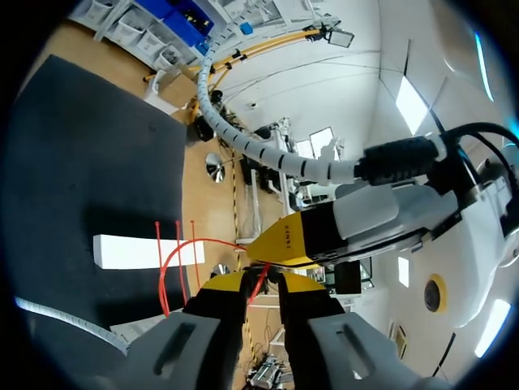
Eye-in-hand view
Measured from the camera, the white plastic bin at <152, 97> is 103.0 centimeters away.
